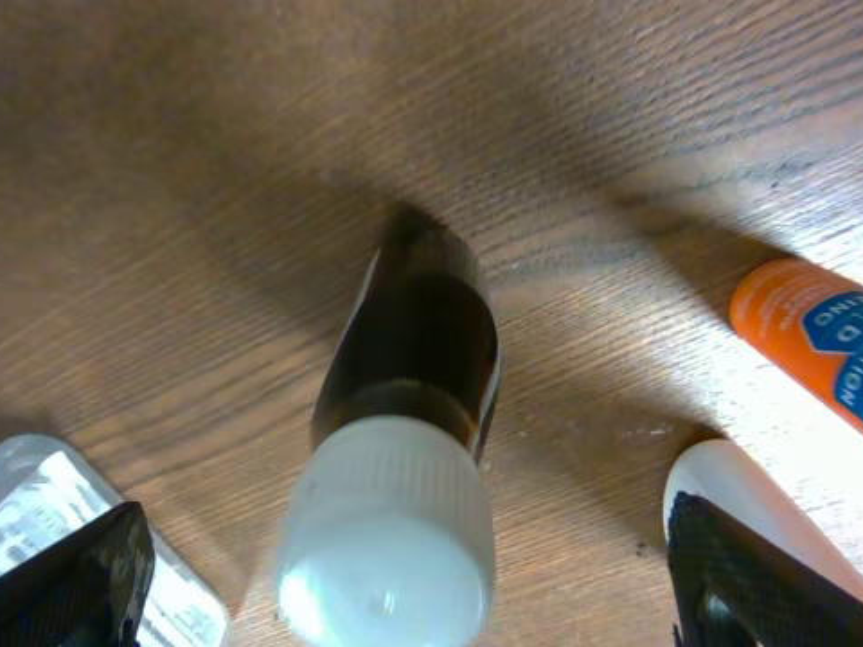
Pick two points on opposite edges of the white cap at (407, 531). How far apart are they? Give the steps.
True span ~ 2.7 cm
Edges: (284, 531), (491, 531)
Apparent span = 491 - 284 = 207 px
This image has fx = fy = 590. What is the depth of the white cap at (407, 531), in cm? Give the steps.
Distance from the camera = focal length * true span / apparent span = 590 * 2.7 / 207 = 7.7 cm
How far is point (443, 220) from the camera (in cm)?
16.8
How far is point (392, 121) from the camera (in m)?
0.16
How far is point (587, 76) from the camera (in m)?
0.15
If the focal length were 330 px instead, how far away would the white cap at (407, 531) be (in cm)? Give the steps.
Distance from the camera = focal length * true span / apparent span = 330 * 2.7 / 207 = 4.3 cm
